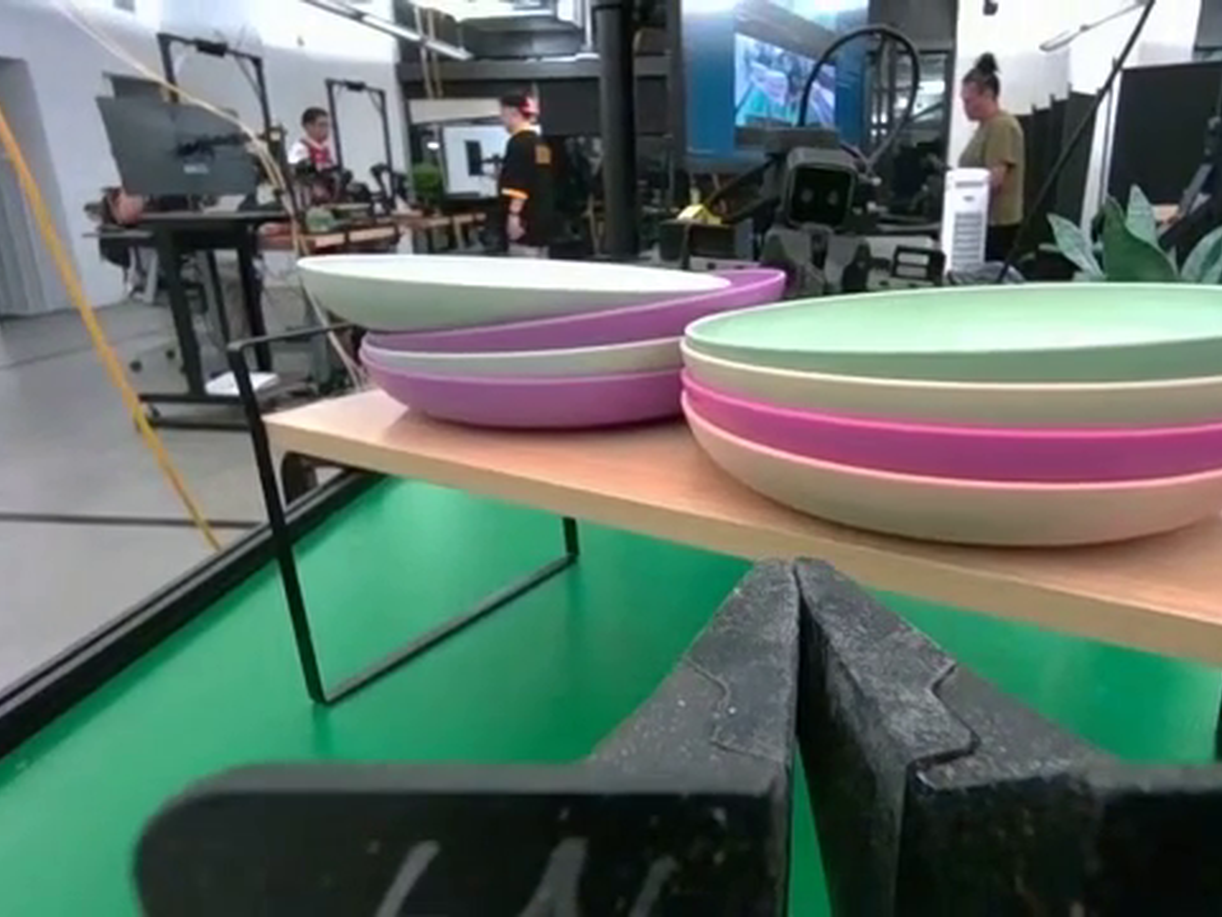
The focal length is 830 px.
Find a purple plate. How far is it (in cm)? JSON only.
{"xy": [637, 322], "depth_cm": 31.5}
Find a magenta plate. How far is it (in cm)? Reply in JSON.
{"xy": [935, 449], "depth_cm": 20.1}
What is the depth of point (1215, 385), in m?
0.20
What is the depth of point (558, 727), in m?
0.40
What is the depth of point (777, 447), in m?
0.23
